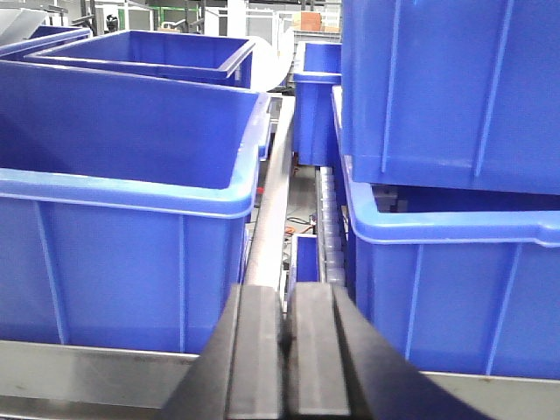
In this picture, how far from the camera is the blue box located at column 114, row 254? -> Roughly 325 mm
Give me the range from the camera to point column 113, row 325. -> Roughly 354 mm
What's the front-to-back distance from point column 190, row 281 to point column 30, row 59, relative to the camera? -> Roughly 298 mm
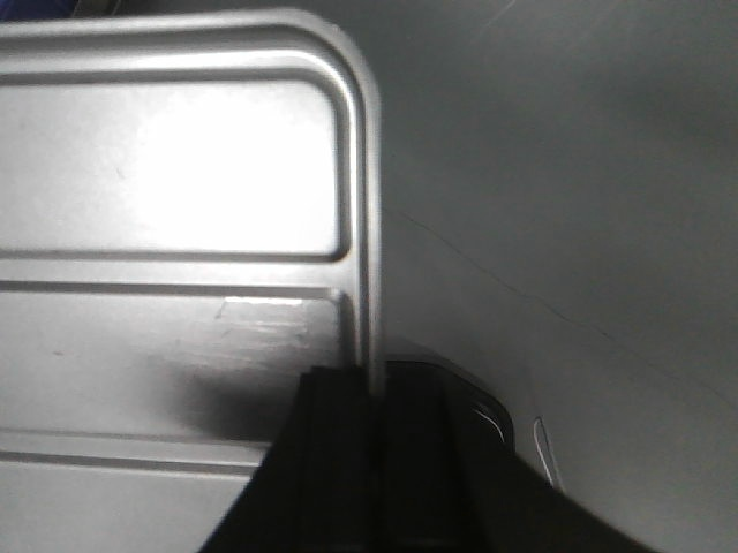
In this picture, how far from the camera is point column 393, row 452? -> Roughly 88 mm
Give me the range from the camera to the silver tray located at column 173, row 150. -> Roughly 113 mm
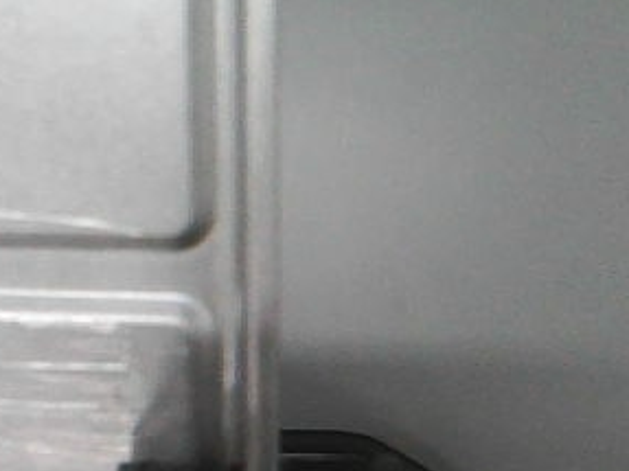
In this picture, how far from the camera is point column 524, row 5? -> Roughly 1003 mm
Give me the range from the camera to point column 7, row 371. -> Roughly 149 mm
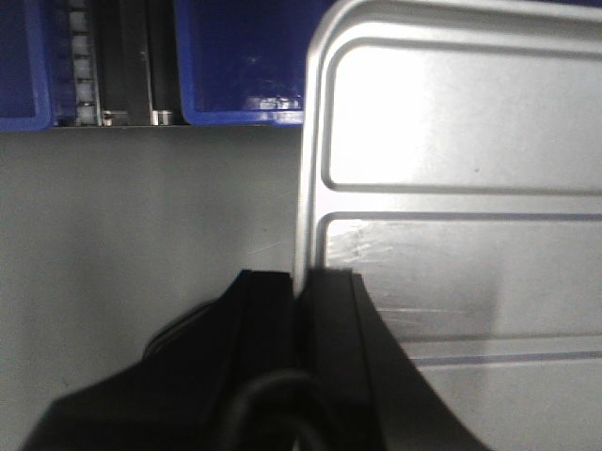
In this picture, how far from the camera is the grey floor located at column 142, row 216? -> Roughly 917 mm
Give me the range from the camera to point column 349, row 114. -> Roughly 128 mm
